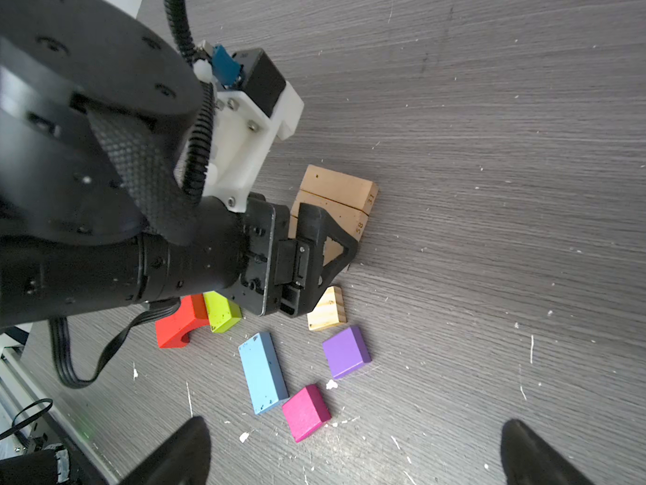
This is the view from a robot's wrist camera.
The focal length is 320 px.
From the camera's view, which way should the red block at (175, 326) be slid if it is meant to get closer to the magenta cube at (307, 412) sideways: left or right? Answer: Right
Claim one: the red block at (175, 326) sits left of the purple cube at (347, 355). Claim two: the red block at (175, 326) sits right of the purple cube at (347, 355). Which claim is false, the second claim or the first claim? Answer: The second claim
